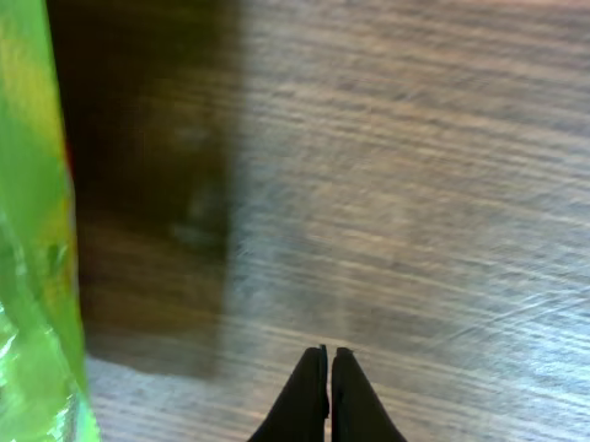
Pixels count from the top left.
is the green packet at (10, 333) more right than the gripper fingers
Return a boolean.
False
